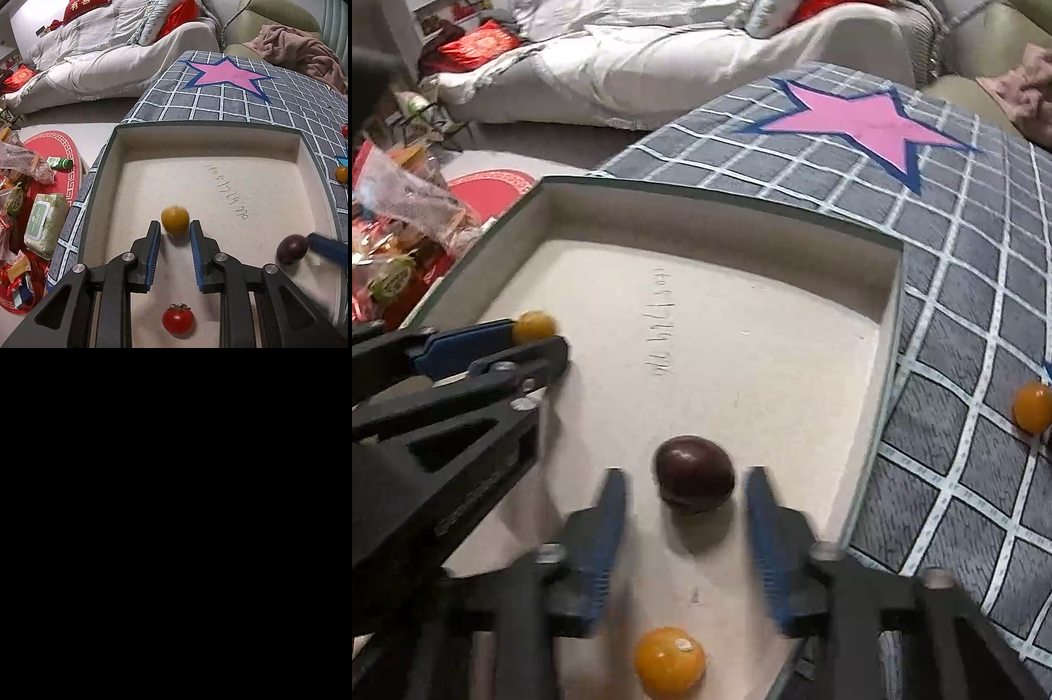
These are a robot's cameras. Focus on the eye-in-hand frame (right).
Prompt: The dark plum near 694,474 width? Answer in millimetres.
Response: 25 millimetres

Prompt: What's the camera's distance to the dark plum near 694,474?
1: 115 millimetres
2: 184 millimetres
3: 293 millimetres
4: 72 millimetres
Response: 1

